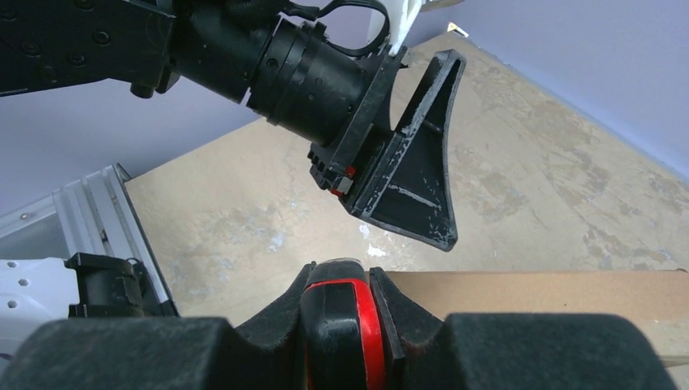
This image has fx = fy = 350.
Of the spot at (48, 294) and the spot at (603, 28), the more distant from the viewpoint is the spot at (603, 28).
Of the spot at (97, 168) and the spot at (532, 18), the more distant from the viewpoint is the spot at (532, 18).
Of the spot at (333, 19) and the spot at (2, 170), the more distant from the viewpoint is the spot at (333, 19).
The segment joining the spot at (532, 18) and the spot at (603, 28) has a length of 0.124 m.
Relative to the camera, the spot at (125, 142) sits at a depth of 0.538 m.
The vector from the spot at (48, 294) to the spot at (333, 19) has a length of 0.546 m.
